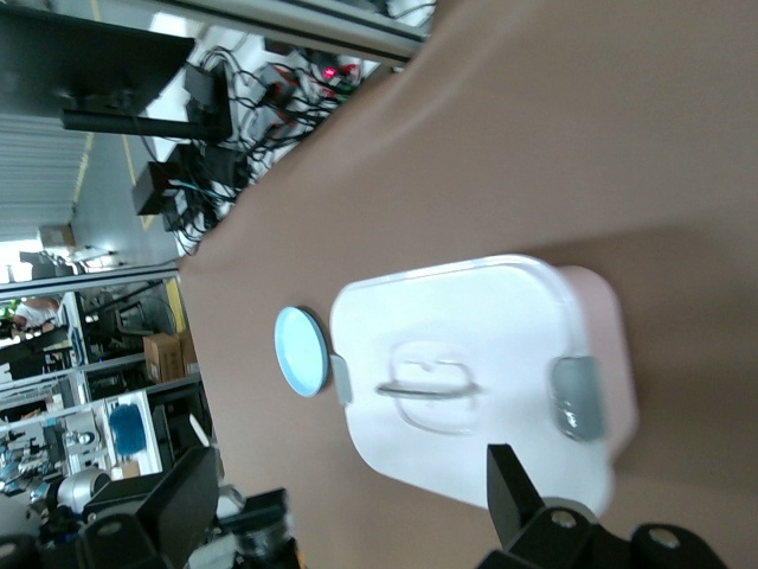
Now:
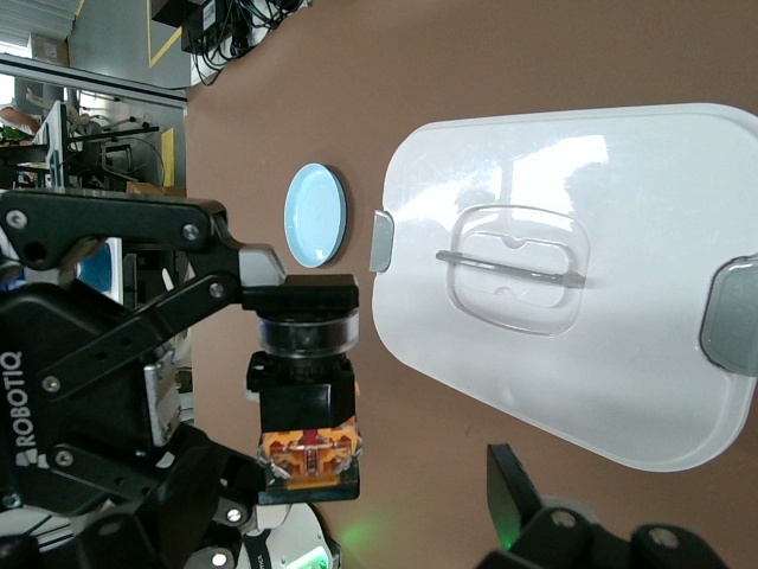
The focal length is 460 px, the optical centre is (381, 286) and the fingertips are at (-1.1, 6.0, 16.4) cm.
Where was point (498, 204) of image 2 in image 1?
[411, 339]
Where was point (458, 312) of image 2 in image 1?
[407, 426]
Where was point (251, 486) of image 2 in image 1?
out of view
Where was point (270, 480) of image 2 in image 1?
out of view
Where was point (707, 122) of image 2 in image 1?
[507, 270]
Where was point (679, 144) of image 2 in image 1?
[498, 285]
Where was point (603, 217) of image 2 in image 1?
[474, 341]
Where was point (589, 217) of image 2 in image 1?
[466, 342]
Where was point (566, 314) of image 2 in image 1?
[475, 415]
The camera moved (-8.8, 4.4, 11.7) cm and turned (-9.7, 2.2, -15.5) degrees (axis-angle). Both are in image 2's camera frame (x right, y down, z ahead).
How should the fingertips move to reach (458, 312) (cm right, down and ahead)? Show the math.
Match in image 1: (407, 426)
Lens distortion: small
Corrected for the turn = (407, 426) rotated by (9.7, -2.2, 15.5) degrees = (362, 345)
Parallax in x = 362 - 458 = -96 px
Pixels from centre = 362 - 381 = -19 px
Depth = (focal length · move right - pixels from centre · move ahead) / parallax = (460 · (-8.8) - (-19) · 11.7) / (-96) = (-4048 - (-222.3)) / (-96) = -3825.7 / (-96) = 39.9 cm
Right of the camera = (x - centre x) · depth / focal length = (458 - 381) · 39.9 / 460 = 6.7 cm
Down from the camera = (y - centre y) · depth / focal length = (312 - 286) · 39.9 / 460 = 2.3 cm
Offset = (right, down, depth) - fingertips = (6.7, 2.3, 39.9) - (-1.1, 6.0, 16.4) = (7.8, -3.7, 23.5) cm
Between the fingers? no
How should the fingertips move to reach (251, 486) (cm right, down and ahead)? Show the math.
Match in image 1: out of view, so can't triangulate
Estimated depth ≈ 16.1 cm
Right of the camera = (x - centre x) · depth / focal length = (251 - 381) · 16.1 / 460 = -4.5 cm
Down from the camera = (y - centre y) · depth / focal length = (486 - 286) · 16.1 / 460 = 7.0 cm
Offset = (right, down, depth) - fingertips = (-4.5, 7.0, 16.1) - (-1.1, 6.0, 16.4) = (-3.4, 1.0, -0.3) cm
Between the fingers? maybe
